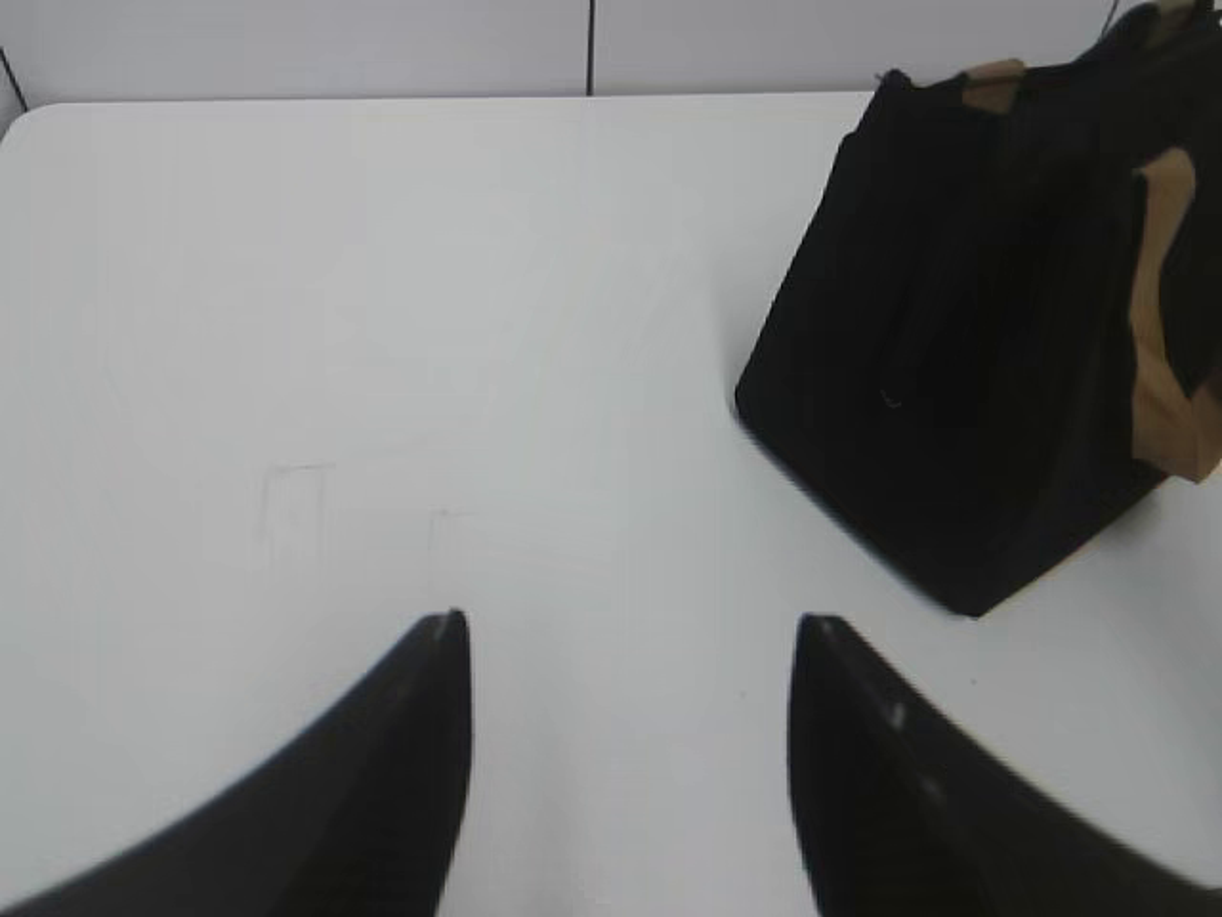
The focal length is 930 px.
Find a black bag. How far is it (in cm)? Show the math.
Position in the image: (982, 363)
Opposite edges: (978, 69), (978, 616)
Size in the image = 616 - 69 = 547 px
Actual size ≈ 21.9 cm
Depth = focal length * actual size / size in the image = 930 * 21.9 / 547 = 37.2 cm
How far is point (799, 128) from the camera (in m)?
0.684
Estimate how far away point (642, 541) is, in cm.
43.8
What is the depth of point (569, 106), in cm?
70.6
